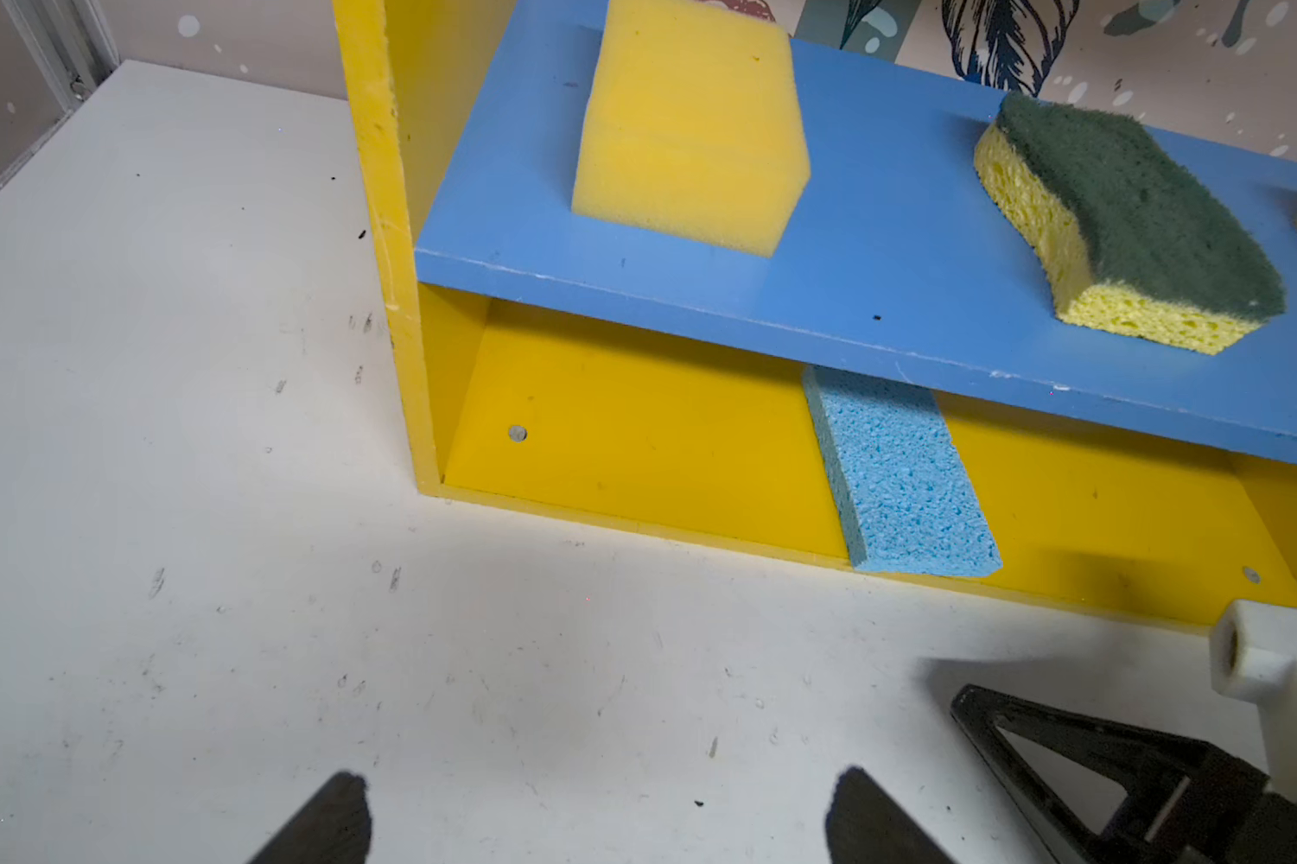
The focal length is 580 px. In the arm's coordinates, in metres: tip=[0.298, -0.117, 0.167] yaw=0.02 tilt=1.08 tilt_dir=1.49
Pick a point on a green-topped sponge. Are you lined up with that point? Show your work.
Green-topped sponge: at (1159, 270)
Going straight down, the gripper lands at: (523, 848)
Offset right in the image: about 0.189 m
Offset up in the image: about 0.145 m
Image right, in the arm's axes = (cos(yaw), sin(yaw)) = (cos(0.02), sin(0.02)) = (1.000, 0.020)
Image up, in the arm's axes = (-sin(yaw), cos(yaw)) = (-0.020, 1.000)
Move = offset right * image right + offset up * image up = 0.189 * (1.000, 0.020) + 0.145 * (-0.020, 1.000) = (0.186, 0.149) m
Target = tip + move = (0.298, -0.117) + (0.186, 0.149) = (0.484, 0.032) m
Length of the move = sqrt(0.186^2 + 0.149^2) = 0.238 m
Lined up (within 0.02 m)? 0.238 >= 0.02, so no
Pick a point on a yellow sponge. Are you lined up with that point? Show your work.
Yellow sponge: at (692, 144)
Going straight down, the gripper lands at: (523, 848)
Offset right in the image: about 0.028 m
Offset up in the image: about 0.161 m
Image right, in the arm's axes = (cos(yaw), sin(yaw)) = (cos(0.02), sin(0.02)) = (1.000, 0.020)
Image up, in the arm's axes = (-sin(yaw), cos(yaw)) = (-0.020, 1.000)
Move = offset right * image right + offset up * image up = 0.028 * (1.000, 0.020) + 0.161 * (-0.020, 1.000) = (0.025, 0.162) m
Target = tip + move = (0.298, -0.117) + (0.025, 0.162) = (0.323, 0.045) m
Length of the move = sqrt(0.025^2 + 0.162^2) = 0.164 m
Lined up (within 0.02 m)? 0.164 >= 0.02, so no
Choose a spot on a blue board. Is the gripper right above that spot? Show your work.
Blue board: at (899, 289)
Going straight down, the gripper lands at: (523, 848)
Offset right in the image: about 0.111 m
Offset up in the image: about 0.149 m
Image right, in the arm's axes = (cos(yaw), sin(yaw)) = (cos(0.02), sin(0.02)) = (1.000, 0.020)
Image up, in the arm's axes = (-sin(yaw), cos(yaw)) = (-0.020, 1.000)
Move = offset right * image right + offset up * image up = 0.111 * (1.000, 0.020) + 0.149 * (-0.020, 1.000) = (0.108, 0.151) m
Target = tip + move = (0.298, -0.117) + (0.108, 0.151) = (0.406, 0.034) m
Length of the move = sqrt(0.108^2 + 0.151^2) = 0.186 m
Lined up (within 0.02 m)? 0.186 >= 0.02, so no
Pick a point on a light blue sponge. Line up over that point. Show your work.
Light blue sponge: at (911, 515)
Going straight down, the gripper lands at: (523, 848)
Offset right in the image: about 0.190 m
Offset up in the image: about 0.136 m
Image right, in the arm's axes = (cos(yaw), sin(yaw)) = (cos(0.02), sin(0.02)) = (1.000, 0.020)
Image up, in the arm's axes = (-sin(yaw), cos(yaw)) = (-0.020, 1.000)
Move = offset right * image right + offset up * image up = 0.190 * (1.000, 0.020) + 0.136 * (-0.020, 1.000) = (0.187, 0.140) m
Target = tip + move = (0.298, -0.117) + (0.187, 0.140) = (0.485, 0.023) m
Length of the move = sqrt(0.187^2 + 0.140^2) = 0.234 m
Lined up before moving (within 0.02 m)? 0.234 >= 0.02, so no
